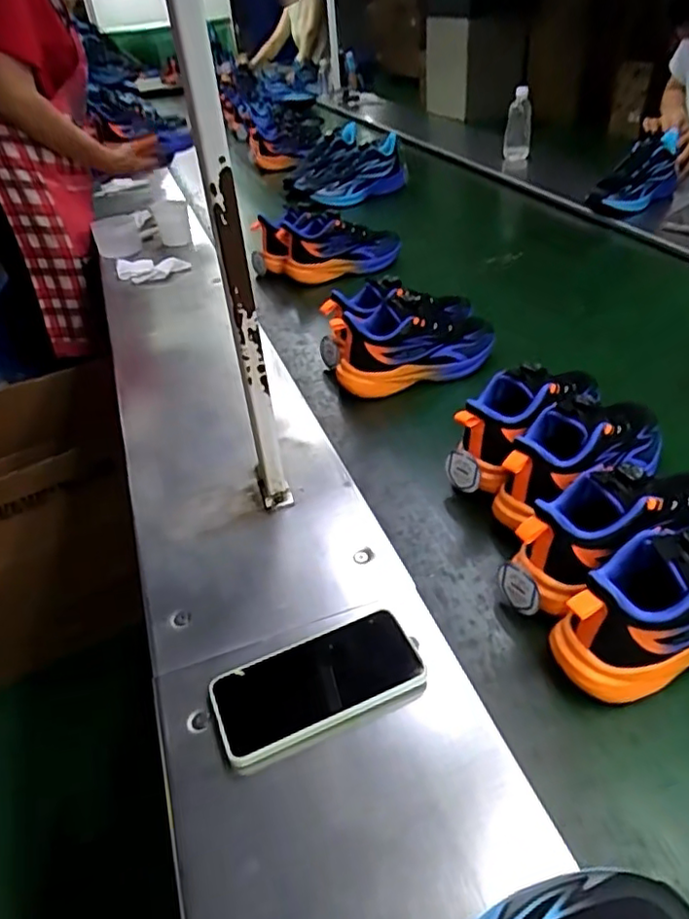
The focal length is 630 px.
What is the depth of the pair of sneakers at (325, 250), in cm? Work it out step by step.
Edges: (250, 229), (400, 249)
Physical size ~ 28.7 cm
Apparent size = sqrt((400 - 250)**2 + (249 - 229)**2) = 151 px
Distance from the camera = focal length * physical size / apparent size = 630 * 28.7 / 151 = 119.7 cm
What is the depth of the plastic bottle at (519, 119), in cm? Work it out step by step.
Edges: (520, 85), (515, 162)
Physical size ~ 20.5 cm
Apparent size = sqrt((520 - 515)**2 + (162 - 85)**2) = 77 px
Distance from the camera = focal length * physical size / apparent size = 630 * 20.5 / 77 = 167.7 cm
